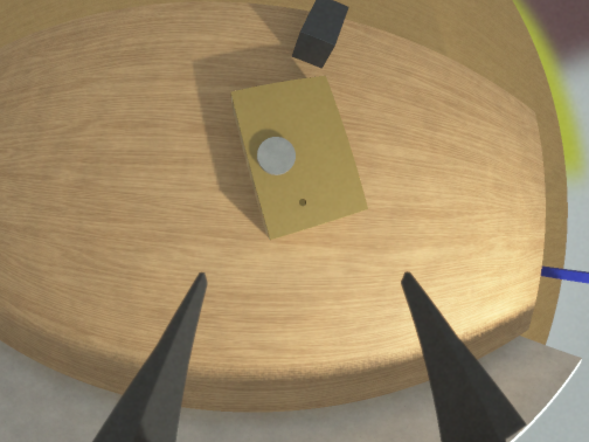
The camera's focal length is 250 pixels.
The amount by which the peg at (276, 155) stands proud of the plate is 0.008m.
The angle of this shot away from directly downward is 11°.
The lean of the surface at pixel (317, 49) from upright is 0°.
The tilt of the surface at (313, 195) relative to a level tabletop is 0°.
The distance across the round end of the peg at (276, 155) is 0.049m.
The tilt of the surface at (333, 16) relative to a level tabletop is 0°.
